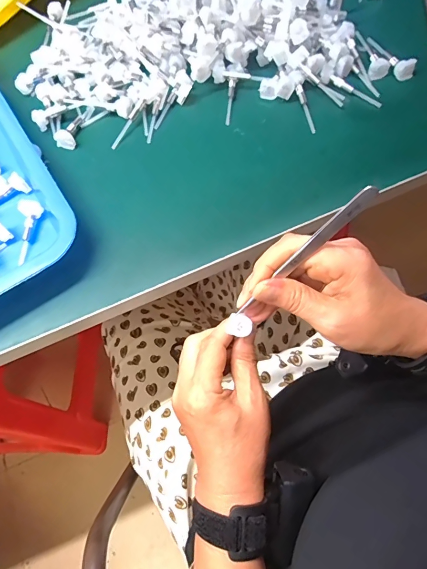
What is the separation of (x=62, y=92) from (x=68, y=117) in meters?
0.025

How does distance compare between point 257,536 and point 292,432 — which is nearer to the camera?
point 257,536

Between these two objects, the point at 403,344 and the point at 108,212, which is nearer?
the point at 403,344

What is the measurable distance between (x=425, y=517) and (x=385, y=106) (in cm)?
34.9

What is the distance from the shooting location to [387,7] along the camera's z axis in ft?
1.383

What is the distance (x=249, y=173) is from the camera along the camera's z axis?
0.350 metres

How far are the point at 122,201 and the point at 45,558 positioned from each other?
964 mm

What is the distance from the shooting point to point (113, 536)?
85.5cm

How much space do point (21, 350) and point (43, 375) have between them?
825 millimetres

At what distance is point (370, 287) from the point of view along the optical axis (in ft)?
0.776

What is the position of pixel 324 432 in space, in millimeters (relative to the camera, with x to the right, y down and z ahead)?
(106, 141, 340)

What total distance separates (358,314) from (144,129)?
276 millimetres

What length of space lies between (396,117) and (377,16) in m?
0.146

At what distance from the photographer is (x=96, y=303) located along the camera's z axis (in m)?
0.300

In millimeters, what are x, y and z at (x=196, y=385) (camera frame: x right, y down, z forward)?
(-12, 71, 255)

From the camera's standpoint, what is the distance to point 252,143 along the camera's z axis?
36.1 cm

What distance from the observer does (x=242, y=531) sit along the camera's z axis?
0.241m

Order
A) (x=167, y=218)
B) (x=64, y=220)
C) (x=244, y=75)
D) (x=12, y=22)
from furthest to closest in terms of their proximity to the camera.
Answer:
1. (x=12, y=22)
2. (x=244, y=75)
3. (x=167, y=218)
4. (x=64, y=220)

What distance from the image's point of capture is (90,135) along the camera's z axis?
0.382 metres

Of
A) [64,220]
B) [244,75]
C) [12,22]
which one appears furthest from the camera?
[12,22]

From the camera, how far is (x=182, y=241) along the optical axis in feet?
1.072

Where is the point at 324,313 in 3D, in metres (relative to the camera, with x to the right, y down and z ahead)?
(0.074, 0.020, 0.243)

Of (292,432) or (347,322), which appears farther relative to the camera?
(292,432)
